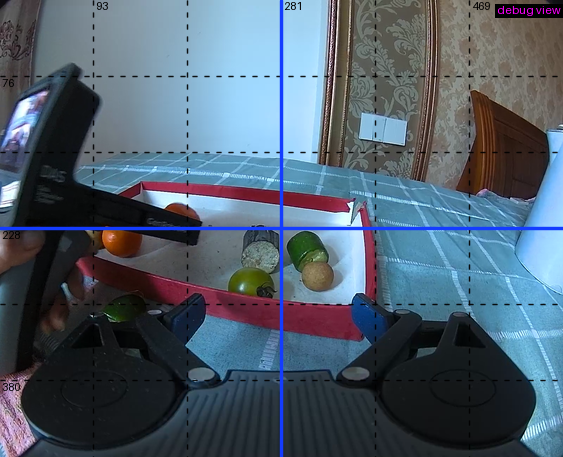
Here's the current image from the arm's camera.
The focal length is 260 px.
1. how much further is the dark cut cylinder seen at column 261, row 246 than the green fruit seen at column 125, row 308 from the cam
7.0 cm.
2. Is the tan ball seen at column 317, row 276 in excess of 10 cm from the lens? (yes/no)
Yes.
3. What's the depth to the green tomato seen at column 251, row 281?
18.3 cm.
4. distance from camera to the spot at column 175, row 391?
4.8 cm.
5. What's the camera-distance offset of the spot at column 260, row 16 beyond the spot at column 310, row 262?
42.1 cm.
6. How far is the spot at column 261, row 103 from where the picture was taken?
79.6 cm.
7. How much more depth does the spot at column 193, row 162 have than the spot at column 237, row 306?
40.9 cm.
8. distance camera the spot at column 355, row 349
16.6 cm.
